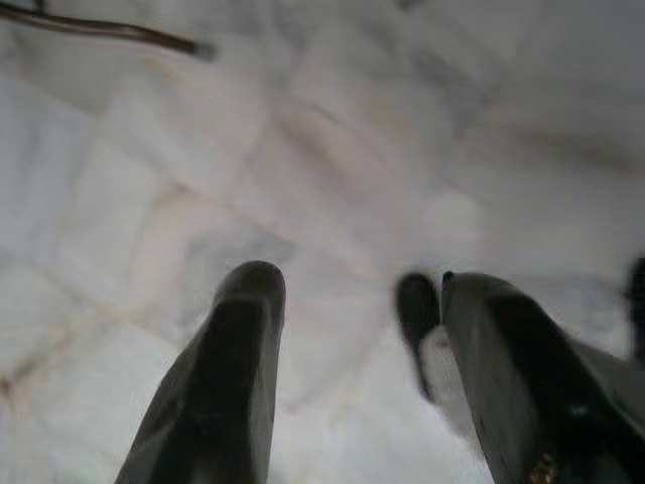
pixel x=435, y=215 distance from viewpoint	64 cm
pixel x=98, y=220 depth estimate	75 cm
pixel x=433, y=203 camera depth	64 cm
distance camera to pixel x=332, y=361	66 cm
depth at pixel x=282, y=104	68 cm
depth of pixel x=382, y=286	65 cm
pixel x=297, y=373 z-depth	66 cm
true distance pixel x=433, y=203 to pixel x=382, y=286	16 cm
